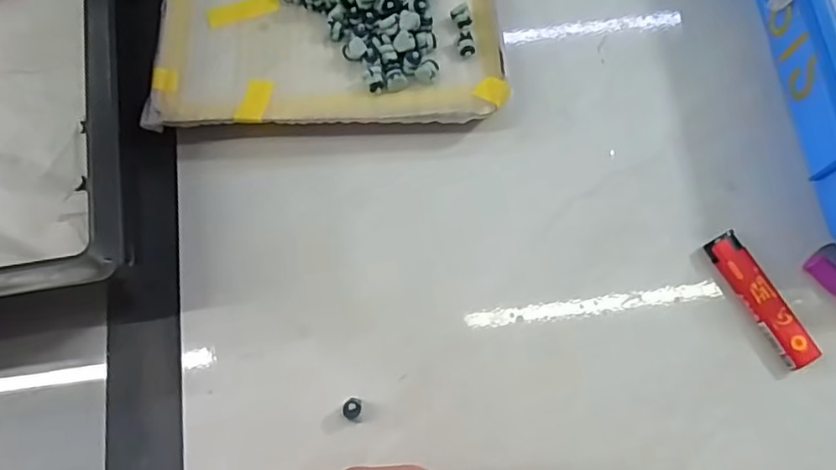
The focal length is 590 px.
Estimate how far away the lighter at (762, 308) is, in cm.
32.4
